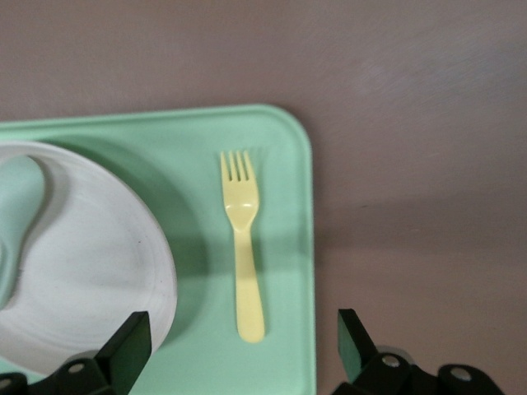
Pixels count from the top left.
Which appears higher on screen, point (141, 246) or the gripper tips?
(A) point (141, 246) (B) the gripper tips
(A) point (141, 246)
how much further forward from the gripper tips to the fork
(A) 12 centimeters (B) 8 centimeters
(B) 8 centimeters
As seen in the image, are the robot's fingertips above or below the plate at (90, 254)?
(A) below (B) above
(A) below
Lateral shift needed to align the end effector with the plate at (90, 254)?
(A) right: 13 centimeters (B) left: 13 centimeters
(B) left: 13 centimeters
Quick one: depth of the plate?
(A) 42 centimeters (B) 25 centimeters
(B) 25 centimeters
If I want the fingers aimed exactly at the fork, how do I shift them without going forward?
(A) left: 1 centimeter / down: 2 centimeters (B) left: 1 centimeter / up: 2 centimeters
(B) left: 1 centimeter / up: 2 centimeters
